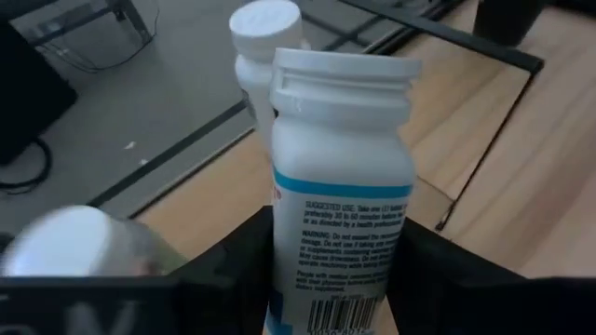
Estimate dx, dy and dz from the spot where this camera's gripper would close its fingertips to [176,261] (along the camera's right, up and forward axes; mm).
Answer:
(-85, -37, 74)

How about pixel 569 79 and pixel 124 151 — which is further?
pixel 124 151

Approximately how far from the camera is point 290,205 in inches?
2.96

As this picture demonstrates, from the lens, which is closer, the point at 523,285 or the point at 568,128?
the point at 523,285

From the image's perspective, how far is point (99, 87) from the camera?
198.5cm

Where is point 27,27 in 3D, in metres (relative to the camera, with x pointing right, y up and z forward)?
(-1.923, 1.011, 2.114)

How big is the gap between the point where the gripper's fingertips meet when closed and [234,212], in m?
0.18

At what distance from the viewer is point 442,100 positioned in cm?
38.4

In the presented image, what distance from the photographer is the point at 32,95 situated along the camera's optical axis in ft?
5.47

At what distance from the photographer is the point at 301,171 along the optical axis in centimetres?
7.2

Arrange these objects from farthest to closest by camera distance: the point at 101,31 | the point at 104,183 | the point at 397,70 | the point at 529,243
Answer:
1. the point at 101,31
2. the point at 104,183
3. the point at 529,243
4. the point at 397,70

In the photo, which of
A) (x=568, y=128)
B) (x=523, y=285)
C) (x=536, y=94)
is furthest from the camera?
(x=536, y=94)

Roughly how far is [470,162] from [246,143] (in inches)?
9.55

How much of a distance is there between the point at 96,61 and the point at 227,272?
2.67 m

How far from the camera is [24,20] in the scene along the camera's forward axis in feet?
6.86

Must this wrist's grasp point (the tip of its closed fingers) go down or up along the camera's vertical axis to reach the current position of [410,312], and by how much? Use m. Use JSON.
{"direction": "down", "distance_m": 0.018}

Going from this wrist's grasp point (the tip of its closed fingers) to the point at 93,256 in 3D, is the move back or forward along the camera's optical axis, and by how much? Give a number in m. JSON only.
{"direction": "forward", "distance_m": 0.026}

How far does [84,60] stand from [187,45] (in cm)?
78.4

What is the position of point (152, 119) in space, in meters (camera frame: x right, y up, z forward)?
(-0.853, 0.294, 1.737)

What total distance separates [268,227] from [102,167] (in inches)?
70.59

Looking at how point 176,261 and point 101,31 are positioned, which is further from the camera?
point 101,31

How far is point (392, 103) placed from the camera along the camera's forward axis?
2.80 inches

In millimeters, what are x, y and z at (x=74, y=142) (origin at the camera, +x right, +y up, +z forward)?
(-1287, 157, 1702)

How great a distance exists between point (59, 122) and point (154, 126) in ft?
2.16

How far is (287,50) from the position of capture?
7.2 cm

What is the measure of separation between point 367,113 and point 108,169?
1.79 m

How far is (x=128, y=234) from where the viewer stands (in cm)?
15.2
